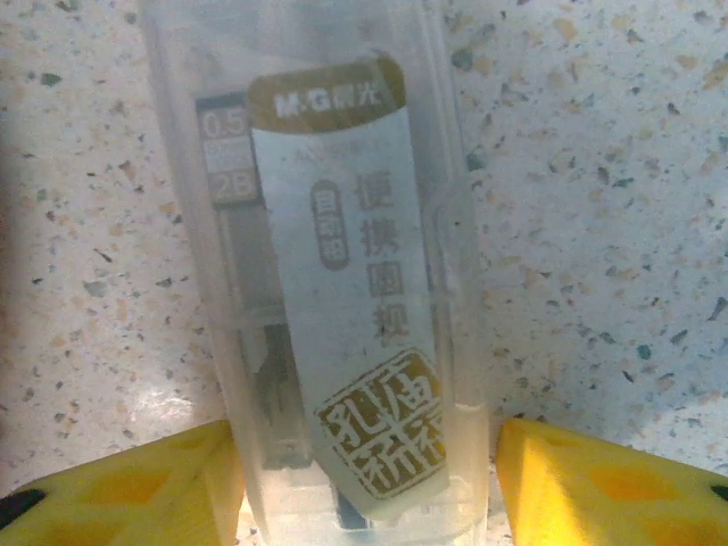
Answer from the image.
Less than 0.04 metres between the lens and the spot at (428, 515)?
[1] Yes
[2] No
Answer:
2
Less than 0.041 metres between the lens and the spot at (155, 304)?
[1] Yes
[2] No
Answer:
2
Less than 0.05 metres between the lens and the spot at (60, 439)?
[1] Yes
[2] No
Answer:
2
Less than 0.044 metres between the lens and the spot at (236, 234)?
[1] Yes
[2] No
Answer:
2
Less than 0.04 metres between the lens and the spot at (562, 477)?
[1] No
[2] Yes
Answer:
1
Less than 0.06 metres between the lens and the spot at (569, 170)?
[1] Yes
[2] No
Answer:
2
